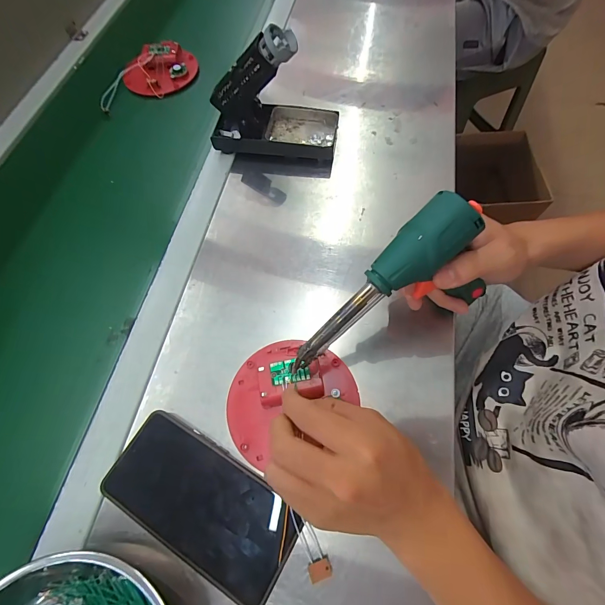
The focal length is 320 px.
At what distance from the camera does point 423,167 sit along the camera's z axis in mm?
430

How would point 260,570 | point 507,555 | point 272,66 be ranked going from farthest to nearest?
point 272,66
point 507,555
point 260,570

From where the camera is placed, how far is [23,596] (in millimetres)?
249

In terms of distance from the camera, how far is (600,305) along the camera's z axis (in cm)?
30.1

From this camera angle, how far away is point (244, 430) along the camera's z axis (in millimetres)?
298

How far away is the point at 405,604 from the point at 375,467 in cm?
16.3

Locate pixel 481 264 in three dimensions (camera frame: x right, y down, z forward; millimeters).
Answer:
(139, -30, 250)

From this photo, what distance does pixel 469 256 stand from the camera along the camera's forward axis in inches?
9.92

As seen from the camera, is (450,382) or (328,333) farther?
(450,382)

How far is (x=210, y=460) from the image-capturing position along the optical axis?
11.16 inches

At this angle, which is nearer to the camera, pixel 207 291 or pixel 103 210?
pixel 207 291

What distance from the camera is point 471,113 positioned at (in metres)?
1.137

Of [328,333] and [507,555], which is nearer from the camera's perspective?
[328,333]

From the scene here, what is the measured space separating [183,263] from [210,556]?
290 millimetres

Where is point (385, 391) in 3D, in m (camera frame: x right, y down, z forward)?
(0.166, 0.179, 0.648)

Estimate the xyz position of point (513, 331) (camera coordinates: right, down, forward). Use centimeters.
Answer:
(25.3, 3.5, 38.8)

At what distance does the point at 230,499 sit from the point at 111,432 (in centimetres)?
13.2

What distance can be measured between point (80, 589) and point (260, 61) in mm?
522

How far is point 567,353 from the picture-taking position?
1.061ft

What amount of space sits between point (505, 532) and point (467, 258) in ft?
0.884

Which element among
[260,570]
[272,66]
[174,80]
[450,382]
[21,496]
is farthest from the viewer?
[450,382]

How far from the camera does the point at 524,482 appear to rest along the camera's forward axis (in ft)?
1.008

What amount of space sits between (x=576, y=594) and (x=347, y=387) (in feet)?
0.804
